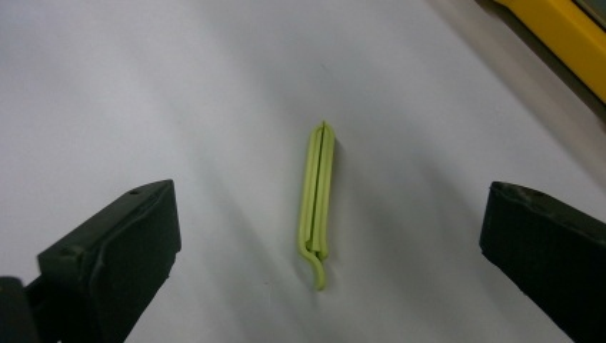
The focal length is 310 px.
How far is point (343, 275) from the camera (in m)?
0.126
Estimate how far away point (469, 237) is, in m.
0.137
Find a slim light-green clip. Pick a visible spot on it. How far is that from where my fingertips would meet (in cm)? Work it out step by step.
Where the fingertips would meet: pixel (327, 189), depth ≈ 11.2 cm
Slim light-green clip: pixel (319, 199), depth ≈ 12.1 cm
Forward = object depth − fingertip depth = 12.1 − 11.2 = 0.9 cm
Right of the fingertips ≈ -0.2 cm
Down from the fingertips ≈ 0.4 cm
Distance = √(forward² + right² + down²) = √(0.9² + (-0.2)² + 0.4²) = 1.0 cm
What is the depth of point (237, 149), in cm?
13.8
